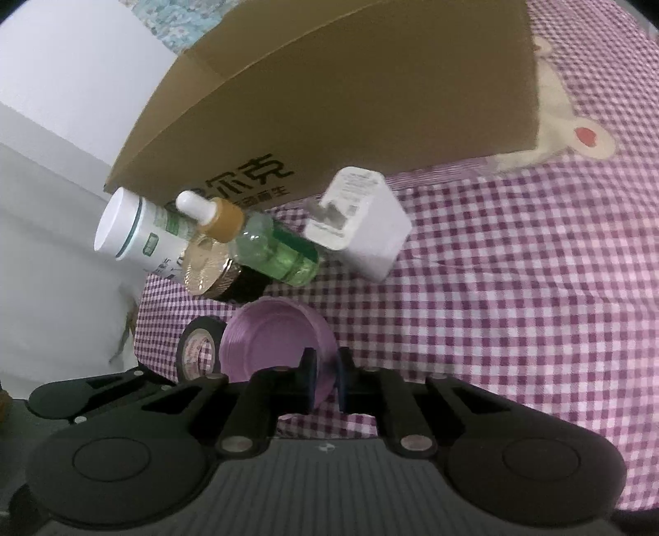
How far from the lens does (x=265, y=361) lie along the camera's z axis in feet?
0.544

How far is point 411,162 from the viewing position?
16.7 cm

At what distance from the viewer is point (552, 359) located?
10.7cm

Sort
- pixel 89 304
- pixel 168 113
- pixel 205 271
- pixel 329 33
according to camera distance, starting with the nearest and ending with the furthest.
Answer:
pixel 329 33
pixel 205 271
pixel 168 113
pixel 89 304

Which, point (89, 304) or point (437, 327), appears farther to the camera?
point (89, 304)

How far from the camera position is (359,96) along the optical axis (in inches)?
4.81

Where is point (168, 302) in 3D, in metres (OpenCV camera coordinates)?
(-0.159, 0.021, 0.280)

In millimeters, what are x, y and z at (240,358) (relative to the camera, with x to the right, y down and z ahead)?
(-48, 43, 164)

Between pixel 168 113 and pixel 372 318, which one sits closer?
pixel 372 318

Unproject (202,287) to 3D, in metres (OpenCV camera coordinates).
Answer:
(-0.080, 0.004, 0.187)

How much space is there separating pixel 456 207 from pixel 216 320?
0.576 ft

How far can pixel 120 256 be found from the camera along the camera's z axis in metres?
0.182

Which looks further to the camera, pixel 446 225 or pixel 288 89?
pixel 446 225

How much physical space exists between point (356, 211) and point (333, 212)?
12 mm

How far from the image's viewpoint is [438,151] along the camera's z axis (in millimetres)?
154

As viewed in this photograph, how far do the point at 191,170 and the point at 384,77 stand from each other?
0.448ft

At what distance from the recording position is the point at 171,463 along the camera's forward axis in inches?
1.82

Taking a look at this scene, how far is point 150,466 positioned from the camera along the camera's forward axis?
4.4cm

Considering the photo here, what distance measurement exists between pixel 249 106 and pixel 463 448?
6.17 inches

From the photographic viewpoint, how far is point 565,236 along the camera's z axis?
0.384ft

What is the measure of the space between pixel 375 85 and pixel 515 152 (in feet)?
0.298

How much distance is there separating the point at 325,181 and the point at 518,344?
0.148 metres

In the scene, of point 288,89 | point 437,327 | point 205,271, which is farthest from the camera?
point 205,271
